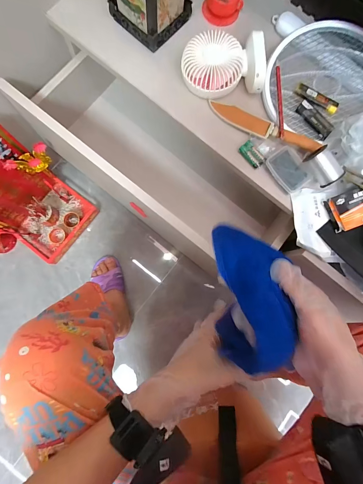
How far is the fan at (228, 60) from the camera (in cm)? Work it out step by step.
Opposite edges: (181, 64), (266, 64)
Physical size ≈ 15.1 cm
Apparent size = 266 − 181 = 85 px
Focal length ≈ 260 px
Depth = focal length × physical size / apparent size = 260 × 15.1 / 85 = 46.2 cm
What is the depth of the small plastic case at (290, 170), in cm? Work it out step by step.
Opposite edges: (275, 151), (300, 188)
Physical size ≈ 7.9 cm
Apparent size = √((300 − 275)² + (188 − 151)²) = 45 px
Depth = focal length × physical size / apparent size = 260 × 7.9 / 45 = 45.6 cm
